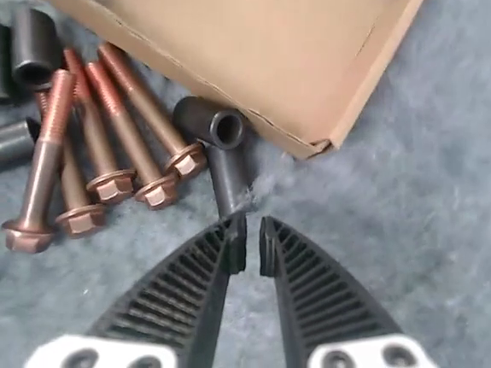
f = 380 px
How long is the black cylindrical metal sleeve @ column 37, row 51 from one end to the other, in inches? -> 1.5 inches
